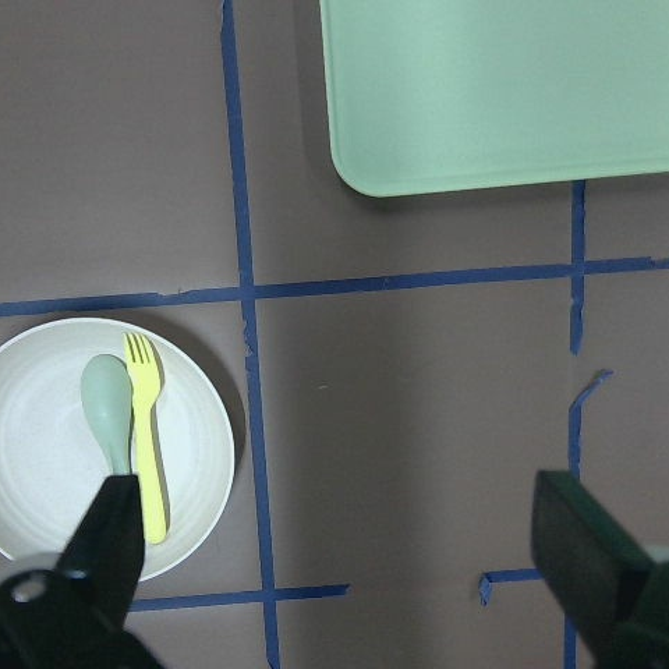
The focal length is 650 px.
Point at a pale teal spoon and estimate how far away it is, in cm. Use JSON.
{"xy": [105, 386], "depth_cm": 46.2}
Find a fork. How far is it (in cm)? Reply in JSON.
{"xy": [142, 365], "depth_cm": 46.2}
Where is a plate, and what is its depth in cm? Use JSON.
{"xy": [28, 459], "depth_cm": 48.2}
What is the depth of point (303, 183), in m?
0.452
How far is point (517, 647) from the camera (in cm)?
52.5
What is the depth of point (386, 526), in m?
0.502
